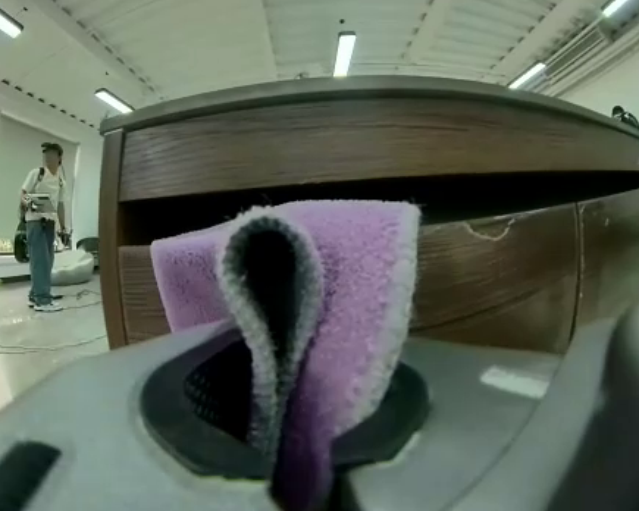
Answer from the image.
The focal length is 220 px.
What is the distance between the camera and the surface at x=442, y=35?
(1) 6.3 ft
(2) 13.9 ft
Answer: (1) 6.3 ft
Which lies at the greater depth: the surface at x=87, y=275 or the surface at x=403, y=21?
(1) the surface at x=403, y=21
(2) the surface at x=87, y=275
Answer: (2) the surface at x=87, y=275
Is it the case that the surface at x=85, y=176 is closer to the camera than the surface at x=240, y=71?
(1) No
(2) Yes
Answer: (1) No
